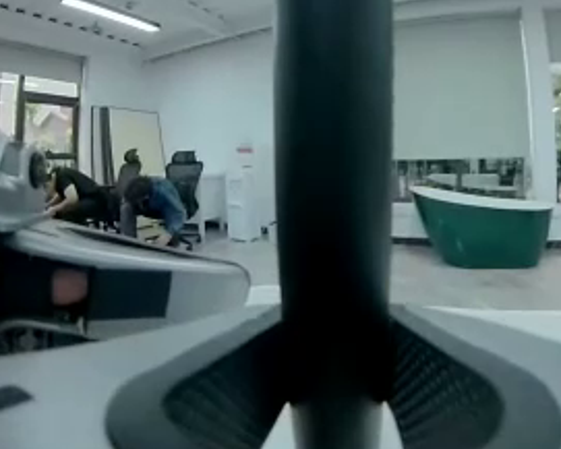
Range to point (102, 116) in m? Digits only.
3.92
From the camera, how far is point (100, 123) in m? Digits only.
3.94
From the camera's point of view, is point (404, 298) or point (429, 42) farther away?
point (429, 42)
is point (446, 298) closer than 4 meters to the camera
Yes.
Let me know the depth of point (468, 42). Answer in m. Digits only.
2.42
Can you tell how far point (464, 255) is from the camera in m? Digits only.
2.28
